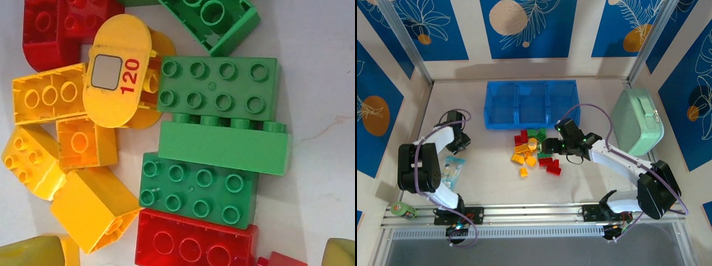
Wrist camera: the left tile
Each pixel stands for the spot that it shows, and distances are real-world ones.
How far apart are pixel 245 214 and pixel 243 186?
1.4 cm

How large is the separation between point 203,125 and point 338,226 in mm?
86

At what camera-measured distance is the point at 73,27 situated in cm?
20.3

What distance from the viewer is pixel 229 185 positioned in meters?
0.163

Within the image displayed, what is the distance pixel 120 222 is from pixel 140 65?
9.6 cm

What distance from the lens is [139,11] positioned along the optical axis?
0.690ft

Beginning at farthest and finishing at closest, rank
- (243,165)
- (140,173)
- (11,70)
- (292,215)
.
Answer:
(11,70) → (140,173) → (292,215) → (243,165)

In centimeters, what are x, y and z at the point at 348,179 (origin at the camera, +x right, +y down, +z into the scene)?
(8.6, 2.3, 15.9)

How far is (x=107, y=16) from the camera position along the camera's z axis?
0.201 m

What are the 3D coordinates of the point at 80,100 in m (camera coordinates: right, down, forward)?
(-0.059, -0.019, 0.202)

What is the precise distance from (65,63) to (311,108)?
0.509 feet

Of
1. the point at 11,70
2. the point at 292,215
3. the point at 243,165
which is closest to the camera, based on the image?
the point at 243,165

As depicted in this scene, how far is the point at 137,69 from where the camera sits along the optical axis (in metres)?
0.174

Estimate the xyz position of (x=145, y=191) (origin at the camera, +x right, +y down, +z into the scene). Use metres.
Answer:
(-0.018, 0.032, 0.180)

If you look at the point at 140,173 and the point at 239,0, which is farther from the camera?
the point at 140,173

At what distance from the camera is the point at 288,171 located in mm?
171

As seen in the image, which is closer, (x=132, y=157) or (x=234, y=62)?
(x=234, y=62)

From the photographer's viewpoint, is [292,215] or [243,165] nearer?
[243,165]

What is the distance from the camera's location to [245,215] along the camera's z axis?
161mm

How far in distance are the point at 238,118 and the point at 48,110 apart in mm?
129

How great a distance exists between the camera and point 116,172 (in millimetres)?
216

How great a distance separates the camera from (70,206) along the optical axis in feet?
0.632

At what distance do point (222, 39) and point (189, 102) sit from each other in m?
0.036
